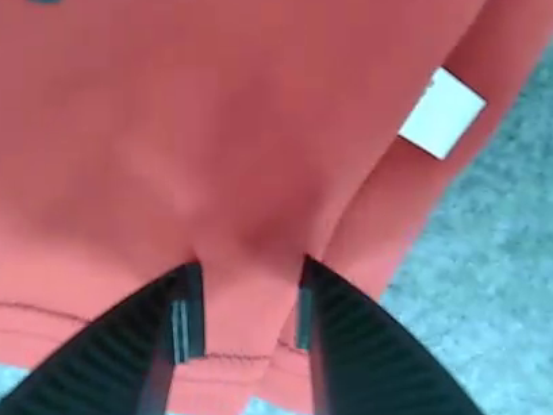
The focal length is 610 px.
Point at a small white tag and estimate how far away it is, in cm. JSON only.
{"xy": [448, 107], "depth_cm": 12.2}
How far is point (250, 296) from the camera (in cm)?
13.3
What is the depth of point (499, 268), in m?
0.151
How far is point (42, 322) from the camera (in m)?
0.131
